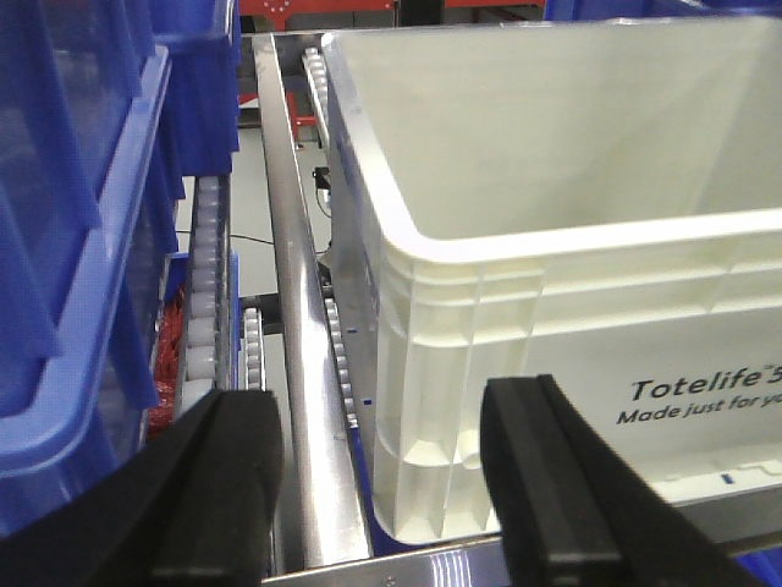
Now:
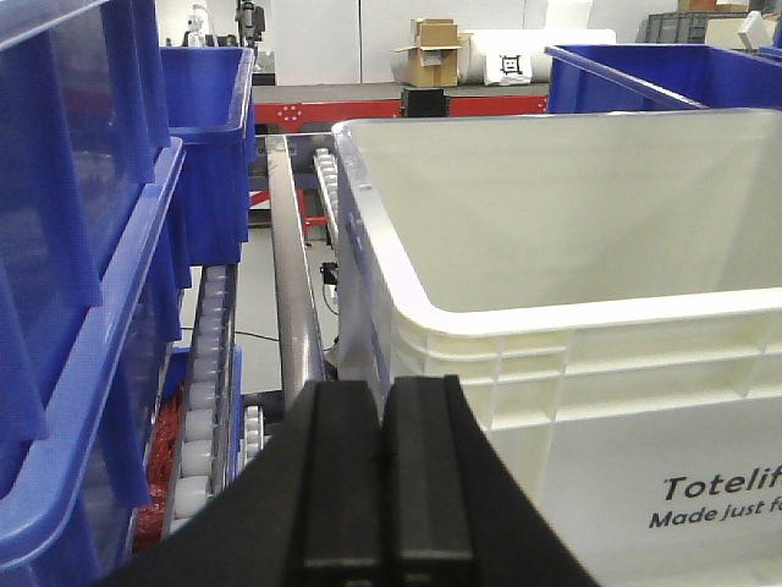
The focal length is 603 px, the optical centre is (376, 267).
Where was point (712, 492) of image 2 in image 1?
[677, 392]
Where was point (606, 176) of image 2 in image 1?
[599, 87]
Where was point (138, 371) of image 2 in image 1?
[139, 281]
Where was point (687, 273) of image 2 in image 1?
[673, 184]
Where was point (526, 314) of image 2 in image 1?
[507, 240]
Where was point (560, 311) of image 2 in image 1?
[540, 236]
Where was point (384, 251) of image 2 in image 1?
[374, 176]
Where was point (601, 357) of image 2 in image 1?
[577, 278]
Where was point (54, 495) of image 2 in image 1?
[74, 407]
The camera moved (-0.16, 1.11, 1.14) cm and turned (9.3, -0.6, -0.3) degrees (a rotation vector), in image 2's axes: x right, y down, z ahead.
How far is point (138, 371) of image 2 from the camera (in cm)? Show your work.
Match in image 1: (139, 281)
Lens distortion: small
Without the rotation = (139, 281) rotated by (-9.3, 0.6, 0.3) degrees = (142, 379)
Disparity in y = 379 − 371 = 8 px, too small to triangulate
Depth by eye ≈ 44.2 cm
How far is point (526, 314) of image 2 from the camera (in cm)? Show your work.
Match in image 1: (507, 240)
Lens distortion: small
Without the rotation = (507, 240) rotated by (-9.3, 0.6, 0.3) degrees = (514, 339)
Disparity in y = 339 − 314 = 25 px
Pixels from centre = 339 − 267 = 72 px
Depth = (focal length × move down − pixels from centre × move ahead) / disparity = (603 × 1.11 − 72 × 1.14) / 25 = (669.33 − 82.08) / 25 = 587.25 / 25 = 23.5 cm
